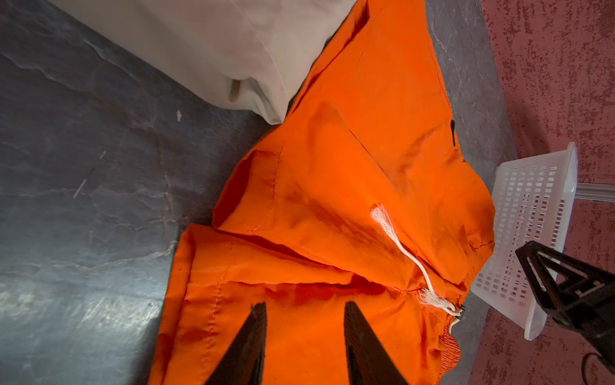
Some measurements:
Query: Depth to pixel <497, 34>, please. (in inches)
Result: It's roughly 15.4 in from the lens.
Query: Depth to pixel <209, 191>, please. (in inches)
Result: It's roughly 5.5 in from the lens.
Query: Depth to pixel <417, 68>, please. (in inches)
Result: It's roughly 9.5 in from the lens.
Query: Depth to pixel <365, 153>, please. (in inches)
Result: It's roughly 8.0 in from the lens.
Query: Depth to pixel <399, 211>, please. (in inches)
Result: It's roughly 9.5 in from the lens.
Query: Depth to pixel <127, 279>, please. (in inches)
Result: It's roughly 4.8 in from the lens.
